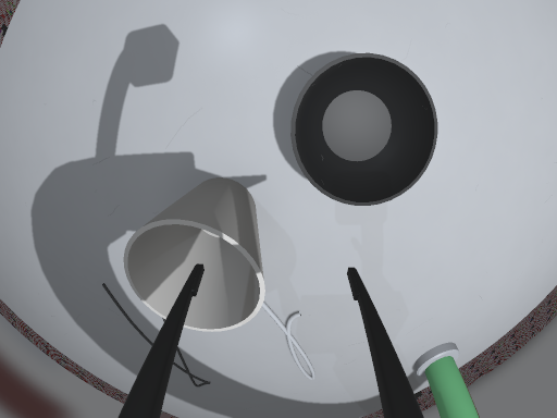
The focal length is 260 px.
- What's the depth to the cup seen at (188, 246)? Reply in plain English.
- I'd estimate 21.8 centimeters.
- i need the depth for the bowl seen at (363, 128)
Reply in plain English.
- It's about 20.0 centimeters away.
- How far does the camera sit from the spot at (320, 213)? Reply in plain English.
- The camera is 23.9 centimeters from the spot at (320, 213).
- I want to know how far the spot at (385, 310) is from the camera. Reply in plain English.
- About 30.1 centimeters from the camera.
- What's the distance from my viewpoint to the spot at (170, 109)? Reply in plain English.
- The depth is 19.7 centimeters.
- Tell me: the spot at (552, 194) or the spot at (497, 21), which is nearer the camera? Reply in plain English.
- The spot at (497, 21) is closest.
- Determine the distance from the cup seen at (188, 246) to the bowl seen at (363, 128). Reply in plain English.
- Roughly 18.0 centimeters.
